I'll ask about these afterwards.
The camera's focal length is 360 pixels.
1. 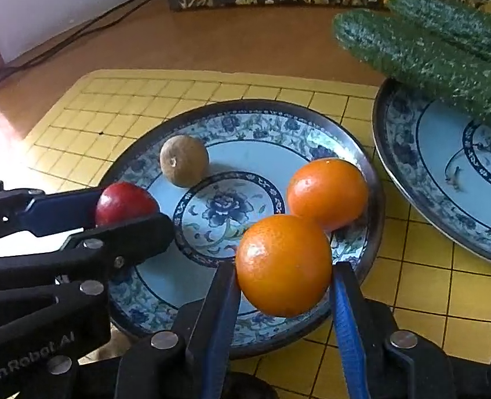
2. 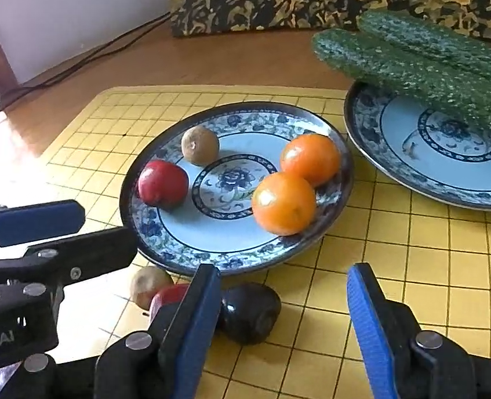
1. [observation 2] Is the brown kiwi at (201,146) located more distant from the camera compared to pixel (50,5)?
no
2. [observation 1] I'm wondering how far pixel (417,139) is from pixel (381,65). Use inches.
1.8 inches
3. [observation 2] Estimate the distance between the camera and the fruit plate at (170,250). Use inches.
7.7 inches
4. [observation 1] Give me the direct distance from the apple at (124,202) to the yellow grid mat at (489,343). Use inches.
6.6 inches
